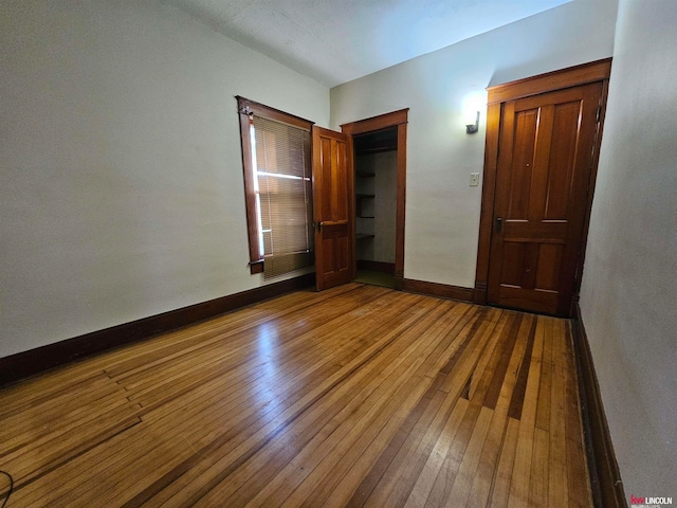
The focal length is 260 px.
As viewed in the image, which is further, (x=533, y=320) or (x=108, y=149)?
(x=533, y=320)

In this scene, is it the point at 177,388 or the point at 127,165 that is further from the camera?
the point at 127,165

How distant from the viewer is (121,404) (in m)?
1.53

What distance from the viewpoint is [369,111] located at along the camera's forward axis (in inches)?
141

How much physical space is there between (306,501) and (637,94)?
2.36 metres

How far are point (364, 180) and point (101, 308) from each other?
419 cm

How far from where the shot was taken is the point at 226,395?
160 centimetres

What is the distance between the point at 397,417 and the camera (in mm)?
1398

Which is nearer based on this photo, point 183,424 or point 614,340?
point 614,340

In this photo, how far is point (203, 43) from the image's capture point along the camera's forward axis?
251 centimetres

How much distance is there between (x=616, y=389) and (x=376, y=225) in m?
4.06

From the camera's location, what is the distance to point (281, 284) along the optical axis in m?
3.52

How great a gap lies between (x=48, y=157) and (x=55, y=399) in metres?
1.58

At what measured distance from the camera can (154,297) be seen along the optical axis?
2.38 meters

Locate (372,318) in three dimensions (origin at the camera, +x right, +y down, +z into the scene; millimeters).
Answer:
(356, 662, 2711)

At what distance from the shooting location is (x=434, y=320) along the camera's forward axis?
8.60 feet

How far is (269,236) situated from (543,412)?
2895 mm

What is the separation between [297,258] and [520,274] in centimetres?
266

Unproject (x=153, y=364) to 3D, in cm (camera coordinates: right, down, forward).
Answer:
(-136, 82, 194)

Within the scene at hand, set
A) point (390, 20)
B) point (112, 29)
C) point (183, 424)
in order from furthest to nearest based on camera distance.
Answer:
point (390, 20), point (112, 29), point (183, 424)

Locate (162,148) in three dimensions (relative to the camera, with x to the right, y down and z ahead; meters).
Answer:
(-1.57, -0.94, 2.33)

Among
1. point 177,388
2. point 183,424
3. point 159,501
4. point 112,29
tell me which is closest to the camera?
point 159,501

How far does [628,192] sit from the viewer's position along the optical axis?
1.24 metres
